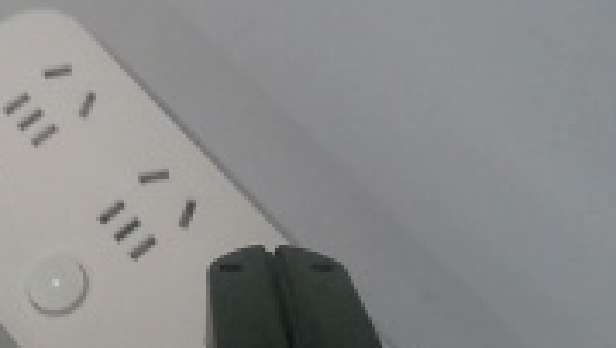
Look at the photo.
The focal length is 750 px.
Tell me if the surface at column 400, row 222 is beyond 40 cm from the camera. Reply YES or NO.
NO.

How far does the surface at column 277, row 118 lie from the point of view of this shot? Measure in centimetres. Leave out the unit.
23.9

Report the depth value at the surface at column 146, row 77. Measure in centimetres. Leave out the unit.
24.0

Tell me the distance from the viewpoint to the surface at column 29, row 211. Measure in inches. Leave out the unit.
7.3

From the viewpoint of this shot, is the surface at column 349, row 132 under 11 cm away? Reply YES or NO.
NO.

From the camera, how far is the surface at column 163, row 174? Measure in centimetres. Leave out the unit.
19.3

